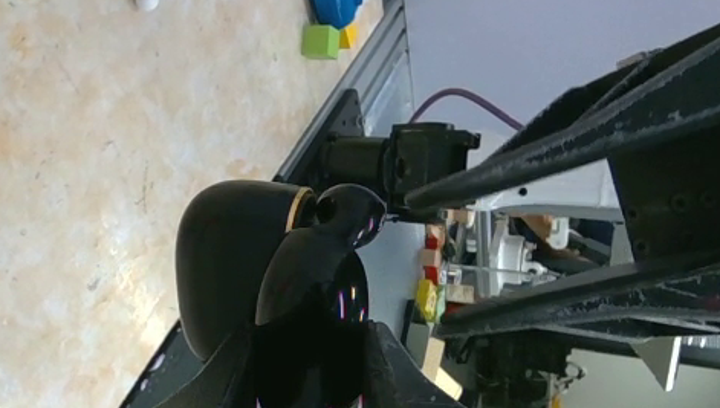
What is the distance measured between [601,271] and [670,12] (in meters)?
0.72

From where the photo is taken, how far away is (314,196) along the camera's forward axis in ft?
0.47

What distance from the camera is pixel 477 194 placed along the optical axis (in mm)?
155

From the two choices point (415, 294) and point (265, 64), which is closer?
point (265, 64)

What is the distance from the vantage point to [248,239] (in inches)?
5.61

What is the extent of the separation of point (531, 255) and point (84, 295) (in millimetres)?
1330

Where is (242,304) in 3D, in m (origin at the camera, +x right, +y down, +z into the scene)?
(-0.026, 0.022, 0.144)

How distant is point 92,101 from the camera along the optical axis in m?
0.35

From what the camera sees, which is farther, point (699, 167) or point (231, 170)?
point (231, 170)

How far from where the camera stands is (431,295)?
106.1 centimetres

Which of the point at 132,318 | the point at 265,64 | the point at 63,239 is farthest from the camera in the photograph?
the point at 265,64

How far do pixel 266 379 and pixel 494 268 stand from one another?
138.4cm

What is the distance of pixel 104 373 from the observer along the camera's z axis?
0.37 m

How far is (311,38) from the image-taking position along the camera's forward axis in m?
0.59

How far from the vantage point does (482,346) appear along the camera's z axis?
19.772ft

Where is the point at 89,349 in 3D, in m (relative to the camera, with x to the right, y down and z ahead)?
(-0.152, 0.081, 0.355)

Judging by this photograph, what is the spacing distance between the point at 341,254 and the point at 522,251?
1.47m
